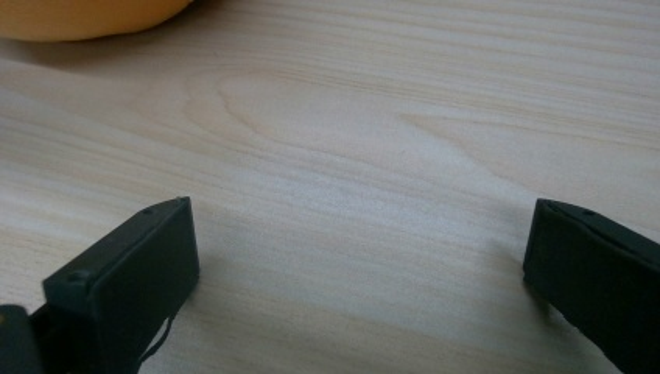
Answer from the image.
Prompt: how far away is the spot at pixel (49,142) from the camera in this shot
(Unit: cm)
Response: Estimated at 11.8 cm.

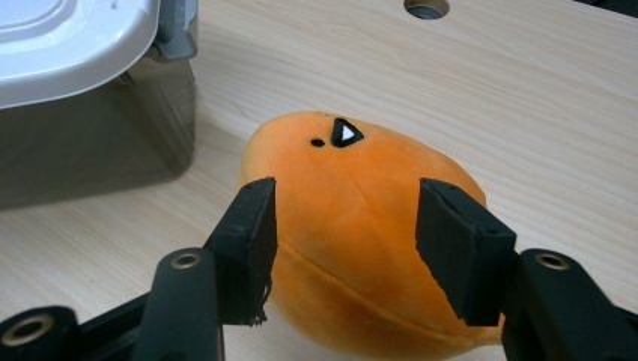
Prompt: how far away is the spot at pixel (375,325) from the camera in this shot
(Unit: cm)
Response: Estimated at 9.7 cm.

